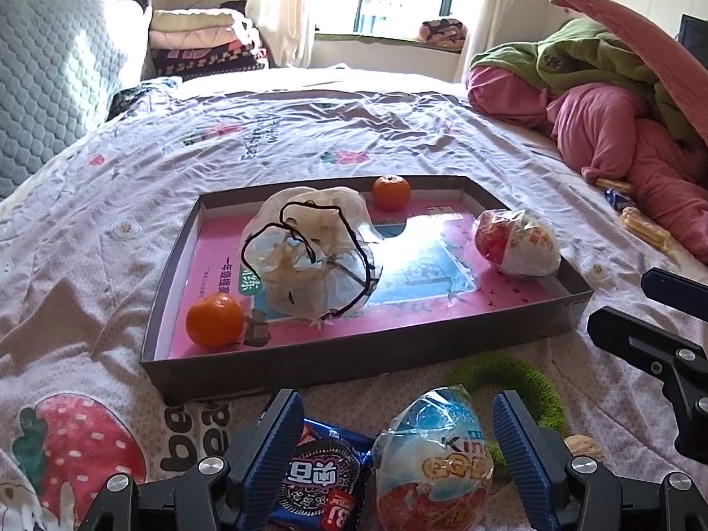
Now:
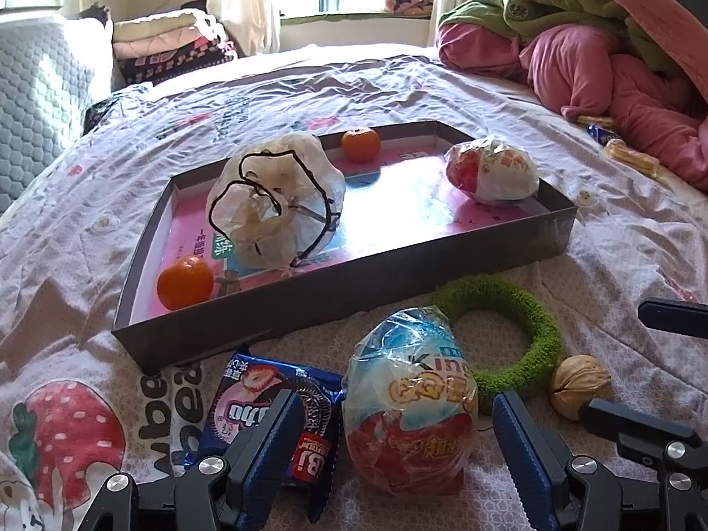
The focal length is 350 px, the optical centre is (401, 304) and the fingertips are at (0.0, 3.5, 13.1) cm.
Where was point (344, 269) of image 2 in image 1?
[377, 336]
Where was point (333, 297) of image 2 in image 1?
[362, 359]
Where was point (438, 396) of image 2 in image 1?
[463, 474]
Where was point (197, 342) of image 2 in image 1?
[225, 384]
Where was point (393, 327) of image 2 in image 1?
[426, 406]
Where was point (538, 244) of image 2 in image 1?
[553, 323]
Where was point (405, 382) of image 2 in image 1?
[437, 461]
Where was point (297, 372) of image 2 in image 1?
[330, 433]
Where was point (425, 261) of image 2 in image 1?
[450, 333]
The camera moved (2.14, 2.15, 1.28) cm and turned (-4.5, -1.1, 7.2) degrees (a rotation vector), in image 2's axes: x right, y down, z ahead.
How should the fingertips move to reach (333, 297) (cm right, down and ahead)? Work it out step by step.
Match in image 1: (362, 359)
Lens distortion: small
Without the rotation = (362, 359) rotated by (4.5, 1.1, -7.2) degrees = (375, 335)
Shift in x = 375 - 333 = 42 px
Pixels from centre = 375 - 401 = -26 px
Depth = (focal length * move right - pixels from centre * move ahead) / shift = (350 * 2.14 - (-26) * 1.28) / 42 = (749 - (-33.28)) / 42 = 782.28 / 42 = 18.6 cm
Right of the camera = (x - centre x) * depth / focal length = (333 - 401) * 18.6 / 350 = -3.6 cm
Down from the camera = (y - centre y) * depth / focal length = (297 - 304) * 18.6 / 350 = -0.4 cm
From the fingertips = (right, down, depth) - fingertips = (-3.6, -0.4, 18.6) - (0.0, 3.5, 13.1) = (-3.6, -3.9, 5.5) cm
Between the fingers? no
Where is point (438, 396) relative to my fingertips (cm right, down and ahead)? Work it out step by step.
Match in image 1: (463, 474)
Lens distortion: too large to triangulate
Depth by eye ~ 11.3 cm
Right of the camera = (x - centre x) * depth / focal length = (438 - 401) * 11.3 / 350 = 1.2 cm
Down from the camera = (y - centre y) * depth / focal length = (396 - 304) * 11.3 / 350 = 3.0 cm
From the fingertips = (right, down, depth) - fingertips = (1.2, 3.0, 11.3) - (0.0, 3.5, 13.1) = (1.2, -0.5, -1.8) cm
Between the fingers? yes
